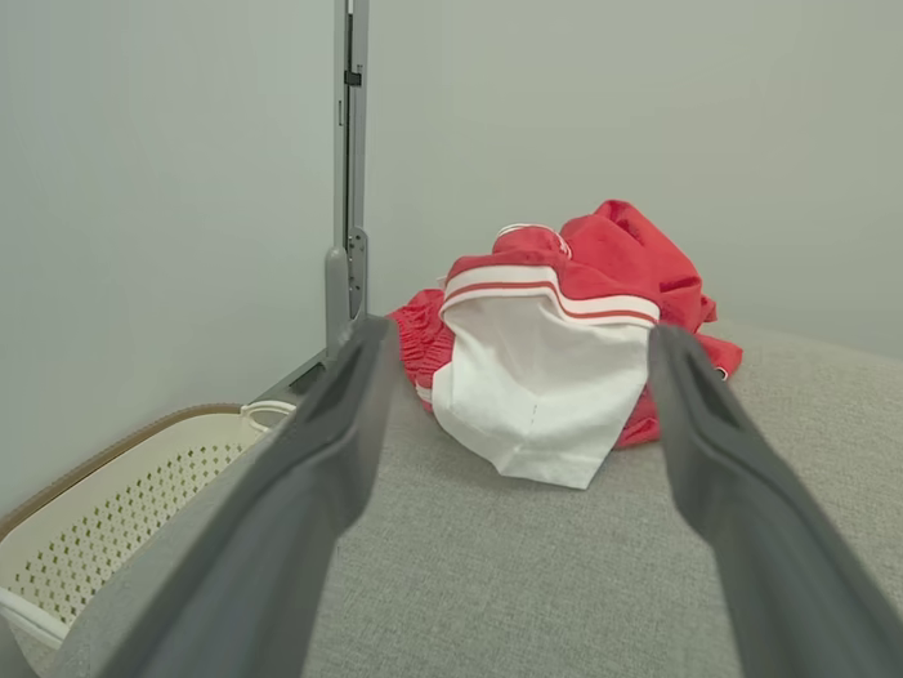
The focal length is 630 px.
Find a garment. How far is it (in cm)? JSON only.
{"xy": [522, 338], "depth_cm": 33.2}
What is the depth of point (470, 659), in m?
0.254
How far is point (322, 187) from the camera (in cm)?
92.1
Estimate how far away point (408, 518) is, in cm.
31.4
